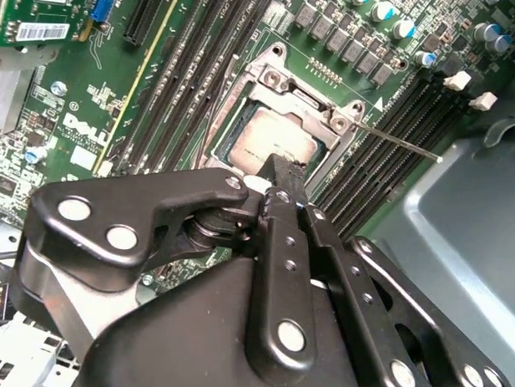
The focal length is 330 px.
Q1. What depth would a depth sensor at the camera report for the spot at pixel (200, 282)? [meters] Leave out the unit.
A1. 0.073

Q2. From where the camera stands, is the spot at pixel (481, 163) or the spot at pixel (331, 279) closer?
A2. spot at pixel (331, 279)

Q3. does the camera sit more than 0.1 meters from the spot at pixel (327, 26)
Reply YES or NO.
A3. YES.

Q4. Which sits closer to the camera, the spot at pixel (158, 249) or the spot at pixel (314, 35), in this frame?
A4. spot at pixel (158, 249)

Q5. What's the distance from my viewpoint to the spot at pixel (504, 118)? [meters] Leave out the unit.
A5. 0.178

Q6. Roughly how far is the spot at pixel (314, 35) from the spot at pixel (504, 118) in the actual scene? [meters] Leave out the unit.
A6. 0.113

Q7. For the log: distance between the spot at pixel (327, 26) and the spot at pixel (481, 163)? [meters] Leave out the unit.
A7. 0.113

